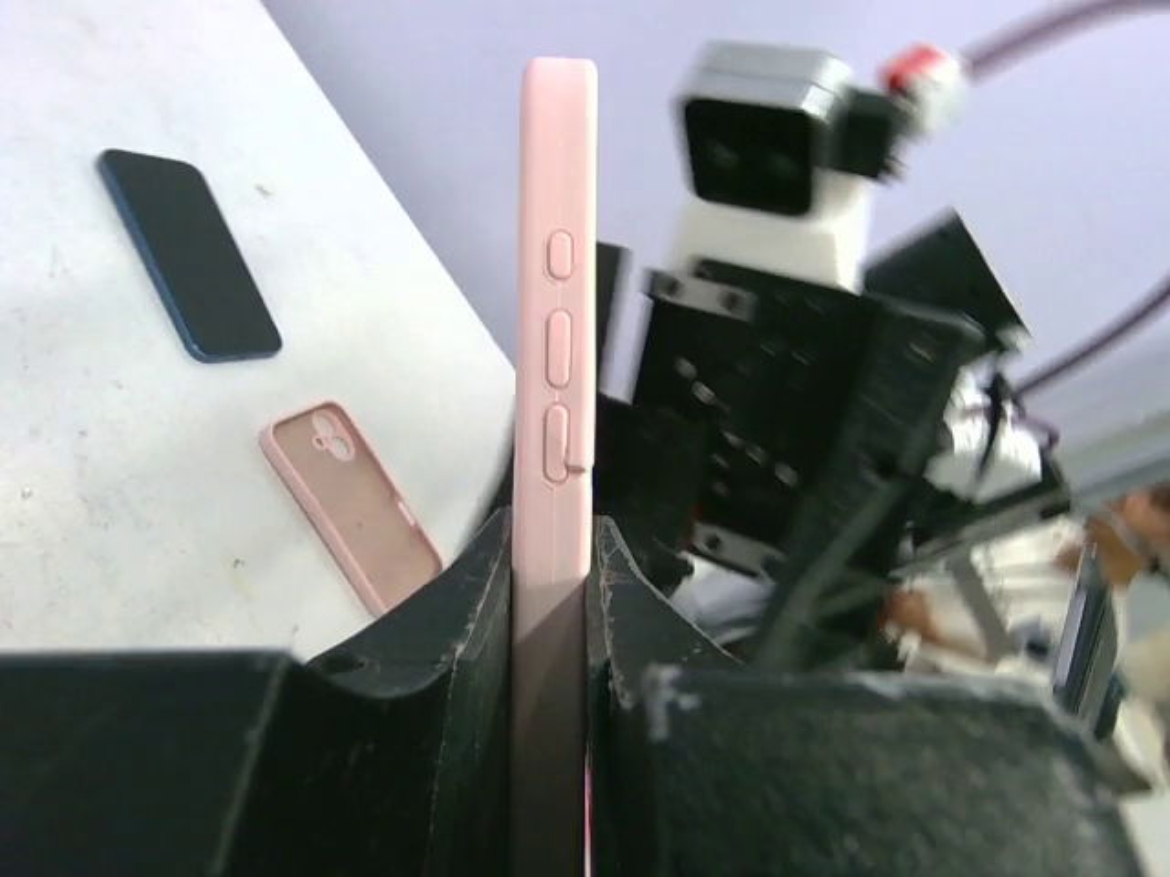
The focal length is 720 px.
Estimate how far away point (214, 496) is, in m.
0.405
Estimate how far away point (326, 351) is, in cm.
53.5
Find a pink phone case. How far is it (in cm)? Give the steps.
Location: (558, 99)
Endpoints: (514, 467), (591, 468)
Size in the image = √((591 - 514)² + (468 - 467)²) = 77 px
Real size ≈ 1.2 cm
Distance = focal length × real size / size in the image = 720 × 1.2 / 77 = 11.2 cm
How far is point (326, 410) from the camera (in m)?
0.504
